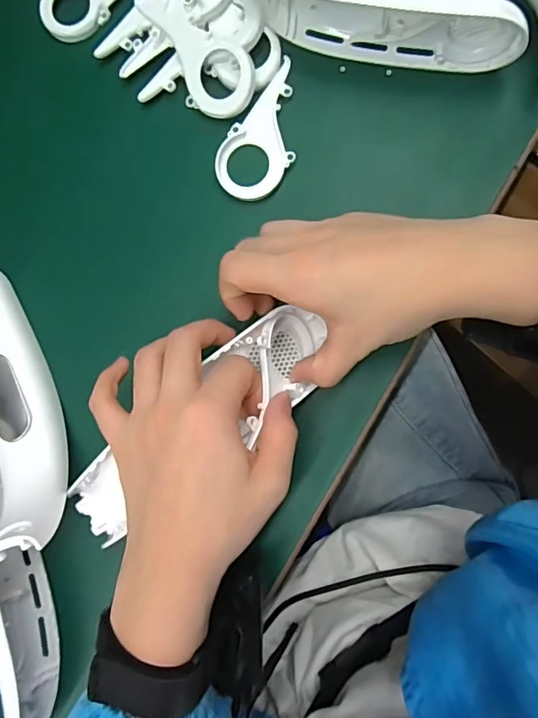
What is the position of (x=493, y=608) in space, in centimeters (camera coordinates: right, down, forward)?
(10.9, 12.2, 25.4)

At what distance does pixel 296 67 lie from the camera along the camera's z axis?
0.327 meters

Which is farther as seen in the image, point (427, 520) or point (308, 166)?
point (427, 520)

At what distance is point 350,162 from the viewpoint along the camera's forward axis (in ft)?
1.070

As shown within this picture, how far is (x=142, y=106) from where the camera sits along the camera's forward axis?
34.0 cm

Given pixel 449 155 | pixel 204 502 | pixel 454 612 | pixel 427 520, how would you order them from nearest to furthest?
1. pixel 204 502
2. pixel 454 612
3. pixel 449 155
4. pixel 427 520

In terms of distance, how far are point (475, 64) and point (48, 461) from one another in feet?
1.185

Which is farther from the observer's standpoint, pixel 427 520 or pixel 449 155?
pixel 427 520

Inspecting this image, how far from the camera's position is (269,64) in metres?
0.325

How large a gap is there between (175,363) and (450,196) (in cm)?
19.9

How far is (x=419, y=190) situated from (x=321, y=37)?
0.119 metres

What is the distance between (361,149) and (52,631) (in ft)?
1.237

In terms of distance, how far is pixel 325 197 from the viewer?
1.081 feet

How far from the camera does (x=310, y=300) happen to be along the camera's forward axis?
25.6 cm

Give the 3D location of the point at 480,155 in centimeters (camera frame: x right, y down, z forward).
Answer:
(13.1, -12.6, 31.5)

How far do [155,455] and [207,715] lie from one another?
127 millimetres

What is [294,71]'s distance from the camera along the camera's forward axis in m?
0.327

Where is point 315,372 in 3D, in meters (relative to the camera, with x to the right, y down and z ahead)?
(0.026, 0.007, 0.281)

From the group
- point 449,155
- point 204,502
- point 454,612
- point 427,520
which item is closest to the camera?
point 204,502

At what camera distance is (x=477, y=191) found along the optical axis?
12.33 inches

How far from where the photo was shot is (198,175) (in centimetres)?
33.1

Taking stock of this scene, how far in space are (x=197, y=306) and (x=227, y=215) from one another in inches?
2.48
